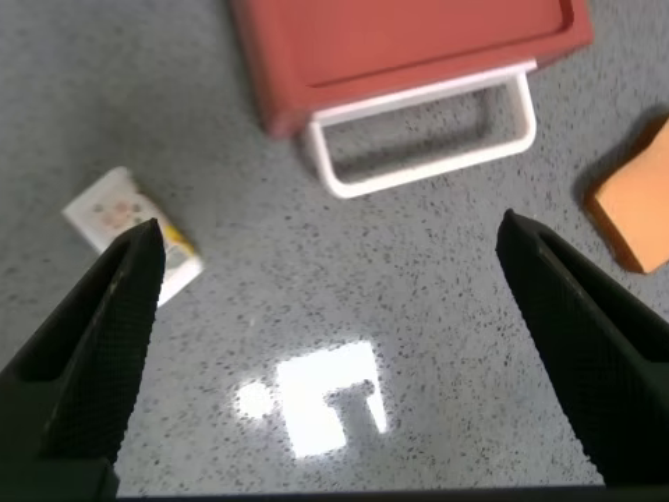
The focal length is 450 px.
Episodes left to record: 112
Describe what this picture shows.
A gripper's two black fingers are over a shiny grey speckled surface with a red box-like object that has a white handle, a small white packet and an orange block.
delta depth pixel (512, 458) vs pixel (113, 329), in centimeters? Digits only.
27.9
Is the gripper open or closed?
The gripper is open.
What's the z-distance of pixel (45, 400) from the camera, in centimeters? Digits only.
6.7
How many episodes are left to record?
There are 112 episodes left to record.
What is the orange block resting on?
It is resting on the grey speckled surface.
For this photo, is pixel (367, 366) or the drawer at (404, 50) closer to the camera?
drawer at (404, 50)
